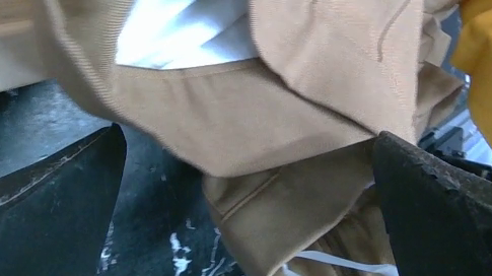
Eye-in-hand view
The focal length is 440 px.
Left or right of the claw is the skirt at 317,17?

right

Does the TCP fall short of the skirt at 317,17 after 0.1 m along its heading?

No

